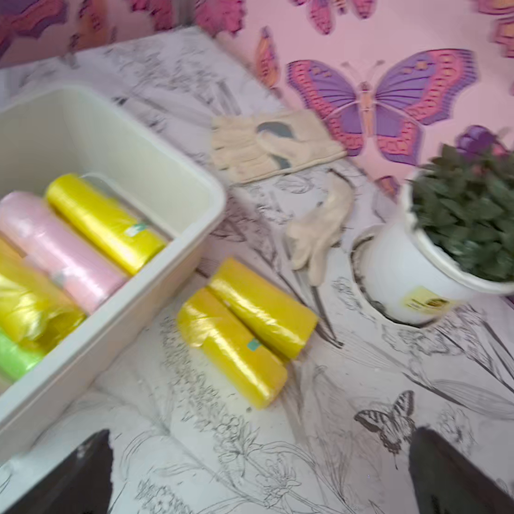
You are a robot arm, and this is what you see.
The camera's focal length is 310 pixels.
Operator: Is nudging the pink roll at (59, 251) to the left in the camera frame the way to close the gap between it and the gripper?
a. yes
b. no
Robot: b. no
Operator: Which edge of the image, left or right, should be trimmed inward to remove the yellow roll at (210, 327) while keeping the pink roll at (59, 251)?
a. left
b. right
Robot: b. right
